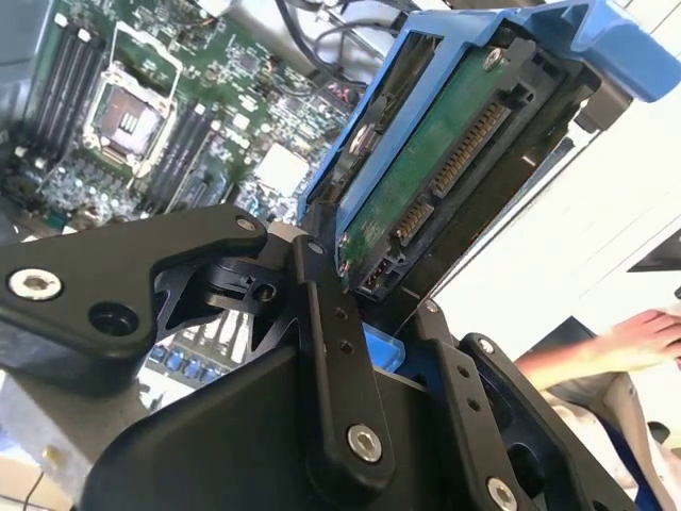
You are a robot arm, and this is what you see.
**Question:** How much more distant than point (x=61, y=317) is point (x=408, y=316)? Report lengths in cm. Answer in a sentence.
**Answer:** The distance from the camera to point (x=408, y=316) exceeds that to point (x=61, y=317) by 5.5 cm.

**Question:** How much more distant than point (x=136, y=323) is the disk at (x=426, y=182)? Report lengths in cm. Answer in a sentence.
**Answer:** The distance from the camera to the disk at (x=426, y=182) exceeds that to point (x=136, y=323) by 3.6 cm.

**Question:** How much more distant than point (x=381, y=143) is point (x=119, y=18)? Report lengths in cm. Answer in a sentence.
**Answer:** The distance from the camera to point (x=119, y=18) exceeds that to point (x=381, y=143) by 25.2 cm.

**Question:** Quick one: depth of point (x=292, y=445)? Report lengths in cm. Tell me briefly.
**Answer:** From the lens, point (x=292, y=445) is about 6.5 cm away.

